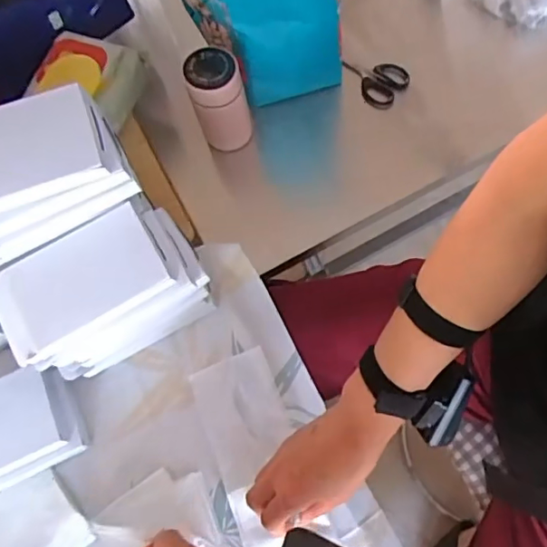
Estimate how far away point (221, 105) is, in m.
0.62
